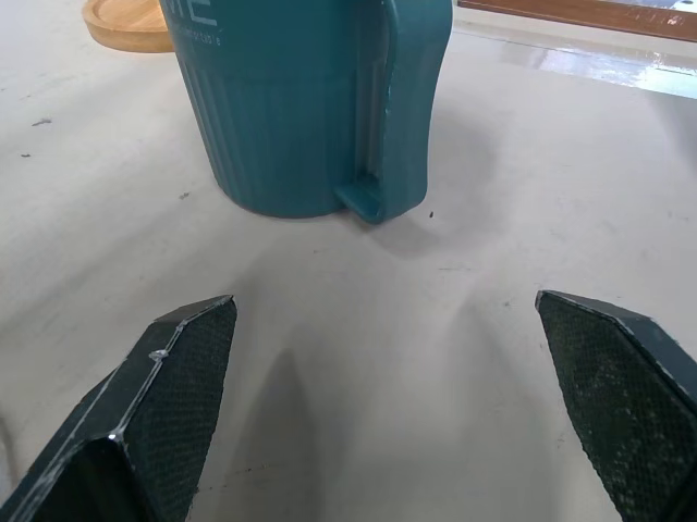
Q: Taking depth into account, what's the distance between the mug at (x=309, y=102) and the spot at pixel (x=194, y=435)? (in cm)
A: about 9.1 cm
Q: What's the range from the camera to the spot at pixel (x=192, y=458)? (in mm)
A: about 72 mm
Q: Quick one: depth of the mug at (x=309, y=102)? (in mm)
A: about 122 mm
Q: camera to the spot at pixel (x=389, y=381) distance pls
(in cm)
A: about 11.4 cm
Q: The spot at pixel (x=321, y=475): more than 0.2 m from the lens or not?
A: no
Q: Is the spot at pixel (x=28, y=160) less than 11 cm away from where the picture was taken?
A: no
